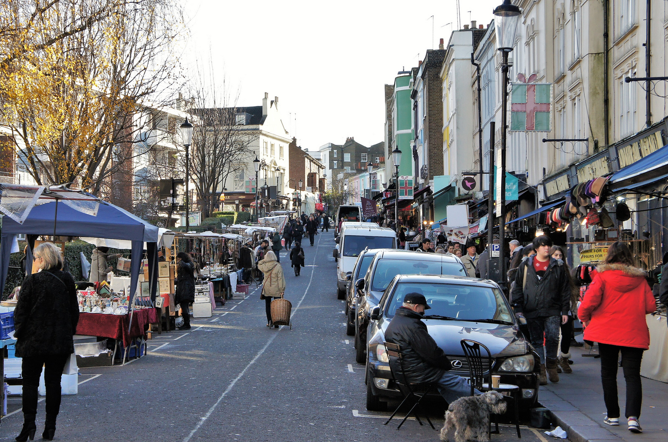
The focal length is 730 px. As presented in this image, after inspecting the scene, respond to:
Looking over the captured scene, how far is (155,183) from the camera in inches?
1764

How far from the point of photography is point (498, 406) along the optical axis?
22.9ft

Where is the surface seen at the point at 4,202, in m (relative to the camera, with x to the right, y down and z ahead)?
(-3.52, -0.19, 7.75)

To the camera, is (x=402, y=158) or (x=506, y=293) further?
(x=402, y=158)

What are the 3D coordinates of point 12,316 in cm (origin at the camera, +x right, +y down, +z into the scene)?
(-412, 122, 931)

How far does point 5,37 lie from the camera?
1535cm

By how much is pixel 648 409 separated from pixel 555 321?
5.98 feet

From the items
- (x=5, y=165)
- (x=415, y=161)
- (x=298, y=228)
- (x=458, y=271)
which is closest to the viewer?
(x=458, y=271)

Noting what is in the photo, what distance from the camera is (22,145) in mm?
34637

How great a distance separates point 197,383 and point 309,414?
8.25 feet

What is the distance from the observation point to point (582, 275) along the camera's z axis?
13068mm

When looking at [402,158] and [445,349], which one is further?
[402,158]

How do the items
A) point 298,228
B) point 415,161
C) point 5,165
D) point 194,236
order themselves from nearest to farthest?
point 5,165, point 194,236, point 298,228, point 415,161

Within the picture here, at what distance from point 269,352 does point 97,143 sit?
9.98 metres

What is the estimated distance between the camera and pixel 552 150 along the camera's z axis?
952 inches

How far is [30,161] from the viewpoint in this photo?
19366 millimetres

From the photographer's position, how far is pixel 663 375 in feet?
32.3

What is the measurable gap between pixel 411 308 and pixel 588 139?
1465cm

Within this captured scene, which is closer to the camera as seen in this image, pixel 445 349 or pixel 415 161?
pixel 445 349

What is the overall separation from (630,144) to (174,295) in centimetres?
1120

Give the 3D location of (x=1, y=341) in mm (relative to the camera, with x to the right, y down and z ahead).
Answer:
(-3502, 1270, 7646)

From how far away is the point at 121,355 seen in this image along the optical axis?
12129 millimetres

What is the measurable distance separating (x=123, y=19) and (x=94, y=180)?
5100 millimetres
